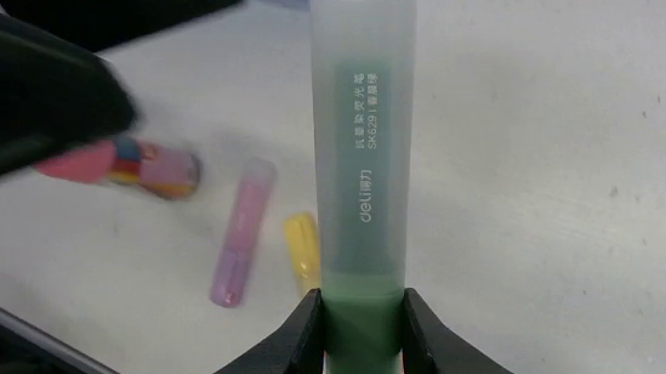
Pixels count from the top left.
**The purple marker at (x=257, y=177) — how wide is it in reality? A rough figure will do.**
2 cm

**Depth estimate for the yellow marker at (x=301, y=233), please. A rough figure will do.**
36 cm

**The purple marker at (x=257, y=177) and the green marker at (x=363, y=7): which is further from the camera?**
The purple marker

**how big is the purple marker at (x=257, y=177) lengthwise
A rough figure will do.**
12 cm

